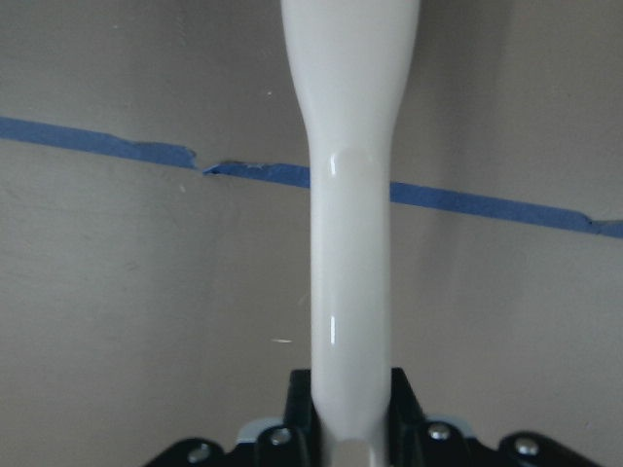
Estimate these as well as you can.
Which one is more distant from the lens: the point at (283,86) or the point at (117,446)? The point at (117,446).
Which one is more distant from the lens: the point at (140,62) or the point at (400,318)? The point at (400,318).
Which one is more distant from the lens: the point at (384,185) or the point at (187,384)? The point at (187,384).
Depth reading at the point at (65,155) in centimetres? Round it. 21 centimeters.
